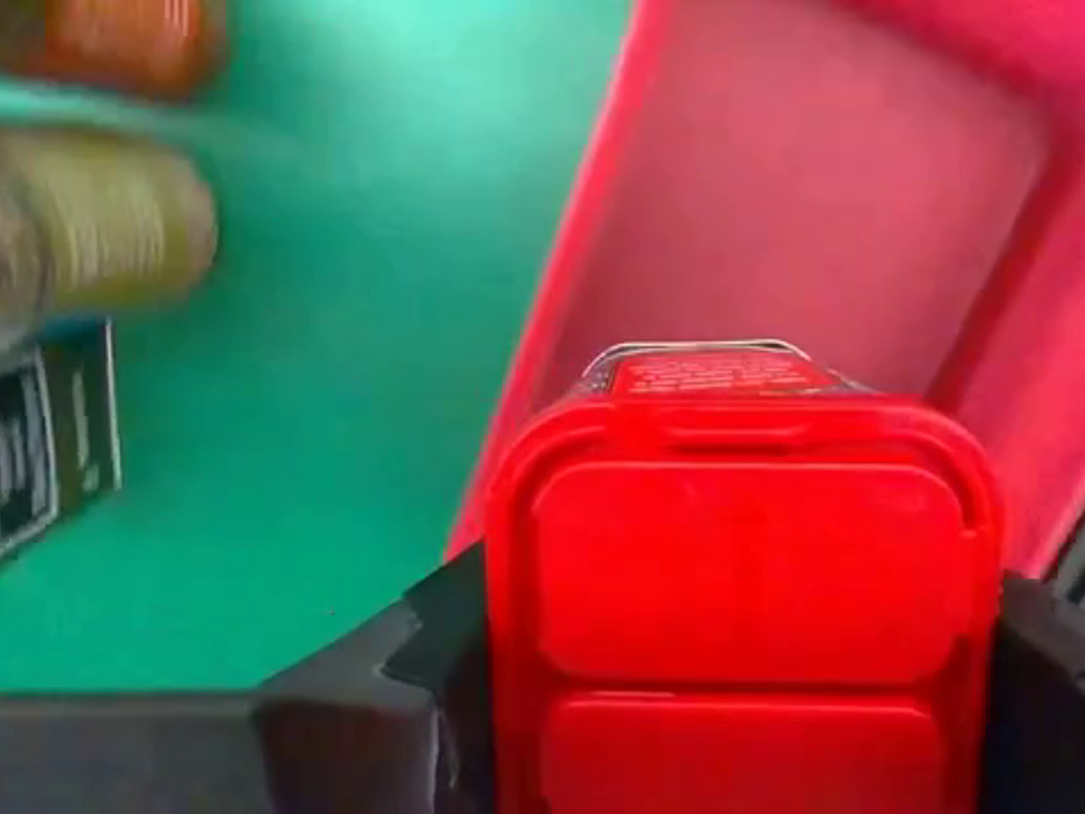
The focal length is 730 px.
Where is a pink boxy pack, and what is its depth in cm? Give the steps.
Location: (742, 568)
Edge pixels: (487, 577), (997, 577)
Size in pixels = 997 − 487 = 510 px
Real size ≈ 4.7 cm
Distance = focal length × real size ÷ size in pixels = 730 × 4.7 ÷ 510 = 6.7 cm
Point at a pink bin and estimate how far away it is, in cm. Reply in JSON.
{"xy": [853, 204], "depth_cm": 21.0}
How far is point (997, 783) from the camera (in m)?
0.071
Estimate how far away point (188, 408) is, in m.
0.214
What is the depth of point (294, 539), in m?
0.228
